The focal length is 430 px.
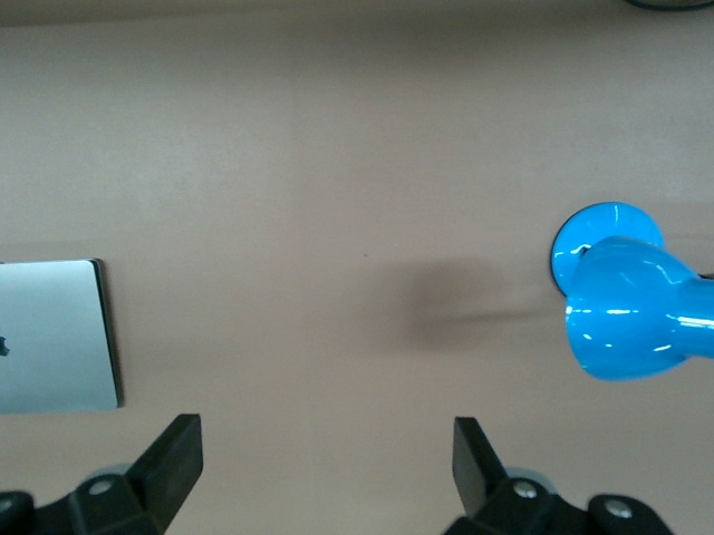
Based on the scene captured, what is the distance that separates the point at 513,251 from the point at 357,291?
0.211 m

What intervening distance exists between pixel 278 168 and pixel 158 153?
156mm

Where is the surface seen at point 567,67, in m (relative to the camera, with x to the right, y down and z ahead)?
(0.257, -0.250, 0.530)

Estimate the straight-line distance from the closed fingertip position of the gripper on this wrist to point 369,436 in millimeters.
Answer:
473

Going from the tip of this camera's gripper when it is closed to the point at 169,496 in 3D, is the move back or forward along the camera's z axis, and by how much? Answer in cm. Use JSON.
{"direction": "back", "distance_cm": 3.9}

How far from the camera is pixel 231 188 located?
55.7cm

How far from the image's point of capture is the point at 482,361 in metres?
0.585

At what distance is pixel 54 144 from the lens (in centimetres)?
55.4

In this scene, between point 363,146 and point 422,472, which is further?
point 422,472

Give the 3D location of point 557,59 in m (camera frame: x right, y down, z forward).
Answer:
(0.244, -0.259, 0.529)

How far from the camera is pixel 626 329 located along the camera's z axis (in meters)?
0.325

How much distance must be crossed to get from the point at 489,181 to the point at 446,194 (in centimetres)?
5.6

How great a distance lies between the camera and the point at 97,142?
1.812 feet

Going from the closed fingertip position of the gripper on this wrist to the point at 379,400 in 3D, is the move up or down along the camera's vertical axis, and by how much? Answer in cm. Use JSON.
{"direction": "down", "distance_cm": 12.2}

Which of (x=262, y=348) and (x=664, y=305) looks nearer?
(x=664, y=305)

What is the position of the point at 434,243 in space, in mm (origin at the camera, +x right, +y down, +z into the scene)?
(97, -34, 564)

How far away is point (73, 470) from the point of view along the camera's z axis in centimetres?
61.9

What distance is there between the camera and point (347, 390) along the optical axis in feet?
1.948

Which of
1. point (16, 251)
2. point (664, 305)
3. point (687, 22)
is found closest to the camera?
point (664, 305)

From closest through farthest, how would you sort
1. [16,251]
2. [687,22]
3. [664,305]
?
1. [664,305]
2. [687,22]
3. [16,251]

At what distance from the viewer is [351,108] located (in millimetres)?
541

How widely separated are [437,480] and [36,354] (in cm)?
58.4

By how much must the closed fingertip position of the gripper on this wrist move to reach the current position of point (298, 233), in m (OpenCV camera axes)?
(-0.069, -0.106, 0.400)

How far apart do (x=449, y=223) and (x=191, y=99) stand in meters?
0.364

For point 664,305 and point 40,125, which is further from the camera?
point 40,125

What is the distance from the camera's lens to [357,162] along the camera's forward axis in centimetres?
55.0

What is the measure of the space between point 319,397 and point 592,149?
0.484 metres
